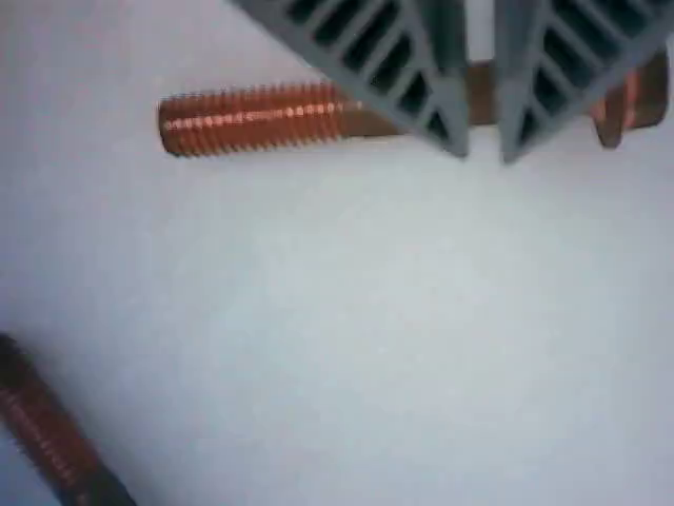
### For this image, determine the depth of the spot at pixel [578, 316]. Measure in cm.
16.3

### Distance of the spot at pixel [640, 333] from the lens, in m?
0.159

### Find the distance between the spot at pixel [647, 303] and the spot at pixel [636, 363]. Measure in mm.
21

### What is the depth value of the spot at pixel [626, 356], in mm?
157

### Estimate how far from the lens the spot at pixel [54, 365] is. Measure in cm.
17.4

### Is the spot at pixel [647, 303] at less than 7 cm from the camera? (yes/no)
no

